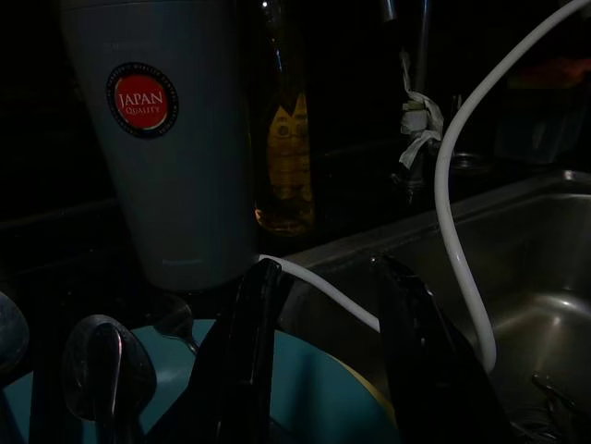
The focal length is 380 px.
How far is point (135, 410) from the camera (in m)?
0.194
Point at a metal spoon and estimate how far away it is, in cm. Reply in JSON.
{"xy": [175, 326], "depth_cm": 23.4}
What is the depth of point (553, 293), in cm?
58.6
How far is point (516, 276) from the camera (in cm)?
57.5
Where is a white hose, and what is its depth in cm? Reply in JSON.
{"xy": [464, 277], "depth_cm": 27.4}
